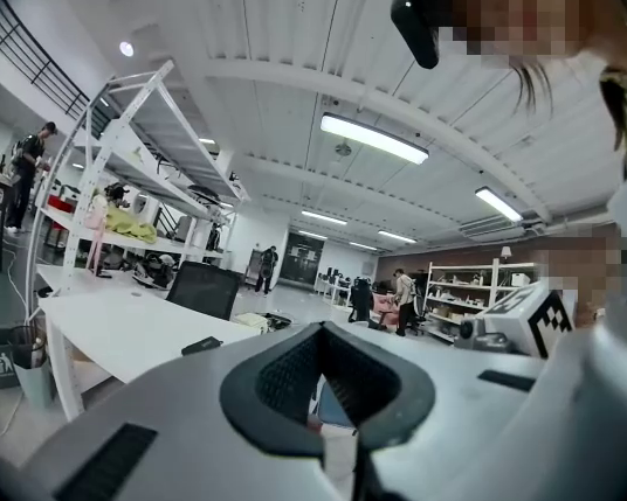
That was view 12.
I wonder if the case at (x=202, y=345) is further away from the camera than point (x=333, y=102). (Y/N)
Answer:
N
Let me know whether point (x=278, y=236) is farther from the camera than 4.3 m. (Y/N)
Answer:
Y
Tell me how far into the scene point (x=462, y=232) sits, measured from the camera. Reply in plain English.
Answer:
Its depth is about 3.33 m.
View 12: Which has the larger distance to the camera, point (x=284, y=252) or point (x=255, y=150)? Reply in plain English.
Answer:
Point (x=284, y=252) is farther.
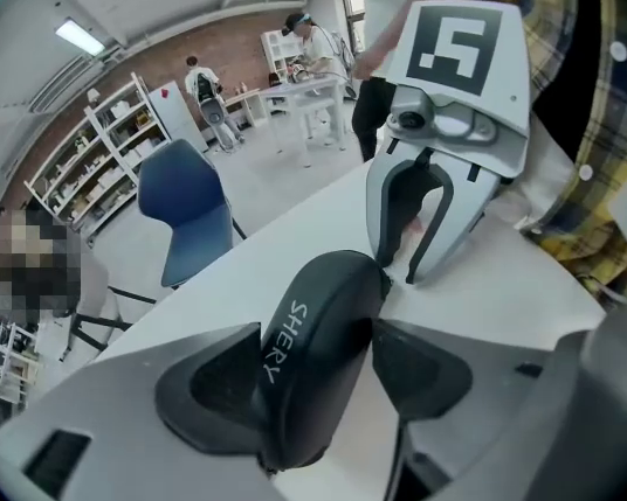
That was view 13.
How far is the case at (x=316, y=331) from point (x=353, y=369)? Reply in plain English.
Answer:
approx 0.03 m
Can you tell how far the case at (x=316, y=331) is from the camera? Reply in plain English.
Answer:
Estimated at 0.09 m.
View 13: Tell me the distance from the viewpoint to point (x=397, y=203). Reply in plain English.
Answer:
I'd say 0.15 m.
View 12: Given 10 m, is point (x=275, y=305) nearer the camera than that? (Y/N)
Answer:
Y
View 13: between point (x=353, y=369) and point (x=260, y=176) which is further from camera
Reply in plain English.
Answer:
Point (x=260, y=176) is further.
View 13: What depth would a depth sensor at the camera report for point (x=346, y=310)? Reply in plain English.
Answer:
Point (x=346, y=310) sits about 0.10 m away.
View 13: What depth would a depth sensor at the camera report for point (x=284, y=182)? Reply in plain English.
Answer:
Its depth is about 1.73 m.
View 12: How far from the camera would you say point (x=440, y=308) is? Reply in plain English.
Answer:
3.71 m.
